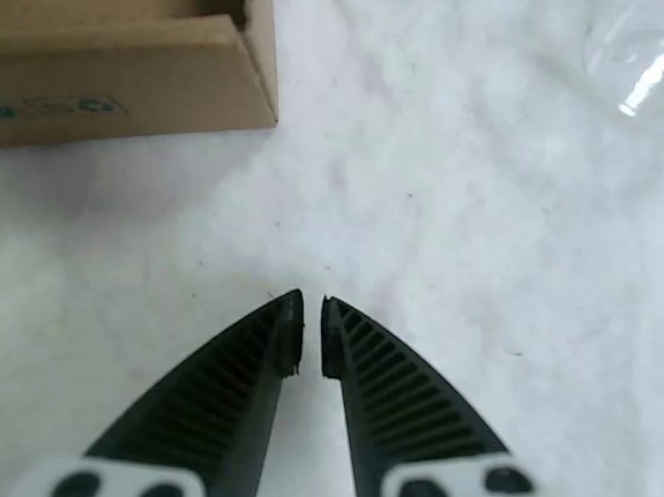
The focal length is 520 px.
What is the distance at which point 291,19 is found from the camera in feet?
0.546

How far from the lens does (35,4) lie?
0.555 ft

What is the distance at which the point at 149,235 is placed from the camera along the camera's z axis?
0.159 meters

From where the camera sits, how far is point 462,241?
0.156m

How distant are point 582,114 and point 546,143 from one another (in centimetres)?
1.4

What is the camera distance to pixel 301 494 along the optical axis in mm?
147

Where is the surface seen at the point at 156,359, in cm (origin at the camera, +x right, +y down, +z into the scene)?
(-5.2, 3.3, 15.5)

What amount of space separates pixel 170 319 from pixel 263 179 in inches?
2.01

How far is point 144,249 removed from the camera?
159 millimetres

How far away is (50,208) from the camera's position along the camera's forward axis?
0.529 ft

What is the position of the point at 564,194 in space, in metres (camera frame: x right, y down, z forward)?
(0.068, -0.016, 0.157)

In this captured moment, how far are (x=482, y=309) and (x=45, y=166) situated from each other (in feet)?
0.463

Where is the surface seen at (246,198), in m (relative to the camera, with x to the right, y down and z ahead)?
(-0.026, -0.015, 0.160)

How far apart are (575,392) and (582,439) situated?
0.50 inches

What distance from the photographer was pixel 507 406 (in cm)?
14.9

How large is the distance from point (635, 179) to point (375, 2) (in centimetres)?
9.5

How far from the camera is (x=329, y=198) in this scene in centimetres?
15.9
